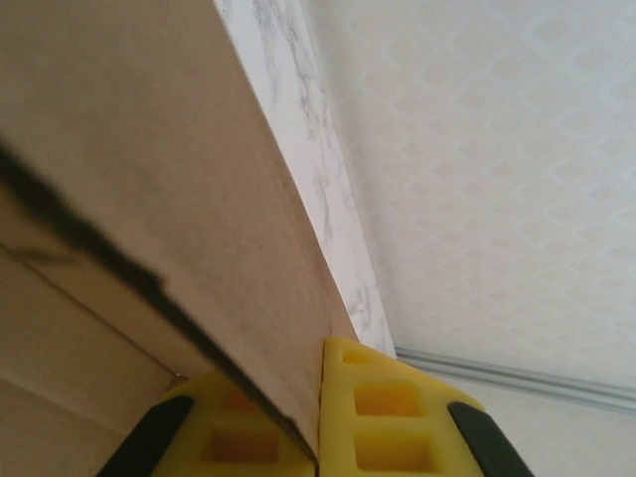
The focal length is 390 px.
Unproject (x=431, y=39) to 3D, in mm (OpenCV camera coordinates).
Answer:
(119, -204, 399)

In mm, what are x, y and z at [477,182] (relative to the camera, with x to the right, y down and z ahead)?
(207, -70, 499)

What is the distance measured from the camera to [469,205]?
1.738ft

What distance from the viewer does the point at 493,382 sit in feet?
2.584

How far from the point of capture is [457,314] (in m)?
0.720

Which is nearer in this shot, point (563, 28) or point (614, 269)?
point (563, 28)

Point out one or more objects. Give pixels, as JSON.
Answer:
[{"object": "cardboard panel", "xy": [148, 178]}]

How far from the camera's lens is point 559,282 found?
568 mm

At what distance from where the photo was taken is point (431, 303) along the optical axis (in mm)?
726

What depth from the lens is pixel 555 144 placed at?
42.7 centimetres

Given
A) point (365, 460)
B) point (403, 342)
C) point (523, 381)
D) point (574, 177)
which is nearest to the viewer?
point (365, 460)

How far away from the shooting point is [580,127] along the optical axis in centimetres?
40.4

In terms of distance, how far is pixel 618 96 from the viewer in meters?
0.371

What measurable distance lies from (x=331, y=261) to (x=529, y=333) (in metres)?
0.423

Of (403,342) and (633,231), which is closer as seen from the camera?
(633,231)

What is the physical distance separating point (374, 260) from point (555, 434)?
0.462 meters

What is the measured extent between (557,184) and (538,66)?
0.491ft

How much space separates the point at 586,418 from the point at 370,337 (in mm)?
436
